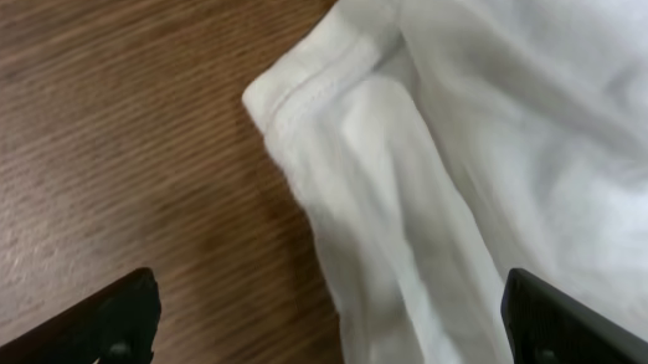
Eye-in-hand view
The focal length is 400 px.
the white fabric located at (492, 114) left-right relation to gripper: Right.
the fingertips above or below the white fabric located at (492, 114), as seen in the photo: Below.
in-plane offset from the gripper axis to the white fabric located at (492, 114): Right by 53 mm / up by 23 mm.
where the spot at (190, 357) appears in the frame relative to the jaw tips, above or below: Below.
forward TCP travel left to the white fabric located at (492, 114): 53 mm.
